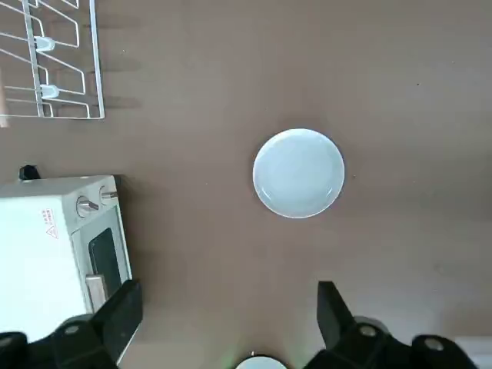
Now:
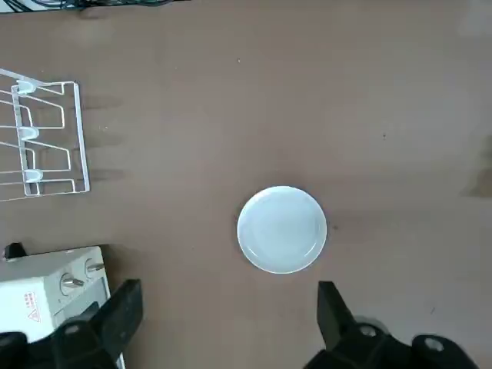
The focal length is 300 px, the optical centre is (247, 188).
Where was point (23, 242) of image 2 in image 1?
[37, 165]
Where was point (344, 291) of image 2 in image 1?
[352, 241]
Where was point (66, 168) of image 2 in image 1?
[81, 92]
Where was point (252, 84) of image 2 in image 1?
[283, 13]
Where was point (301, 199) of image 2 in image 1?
[321, 144]
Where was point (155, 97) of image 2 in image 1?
[177, 20]
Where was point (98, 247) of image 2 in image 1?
[111, 176]
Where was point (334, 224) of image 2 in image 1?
[351, 173]
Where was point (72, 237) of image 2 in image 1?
[86, 164]
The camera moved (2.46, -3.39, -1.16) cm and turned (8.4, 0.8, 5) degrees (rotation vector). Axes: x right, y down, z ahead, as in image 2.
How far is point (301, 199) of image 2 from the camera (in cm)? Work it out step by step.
In image 1: (321, 144)
Lens distortion: small
With the camera's turn undone = (321, 144) rotated by (-8.4, -0.8, -5) degrees = (314, 182)
Parallax in y = 182 - 199 = -17 px
Pixels from centre = 182 - 188 = -6 px
Depth = (focal length * move down - pixels from centre * move ahead) / parallax = (300 * (-3.39) - (-6) * (-1.16)) / (-17) = (-1017 - 6.96) / (-17) = -1023.96 / (-17) = 60.2 cm
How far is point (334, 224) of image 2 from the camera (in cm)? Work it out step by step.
In image 1: (351, 173)
Lens distortion: small
With the camera's turn undone = (351, 173) rotated by (-8.4, -0.8, -5) degrees = (347, 208)
Parallax in y = 208 - 224 = -16 px
Pixels from centre = 208 - 188 = 20 px
Depth = (focal length * move down - pixels from centre * move ahead) / parallax = (300 * (-3.39) - 20 * (-1.16)) / (-16) = (-1017 - (-23.2)) / (-16) = -993.8 / (-16) = 62.1 cm
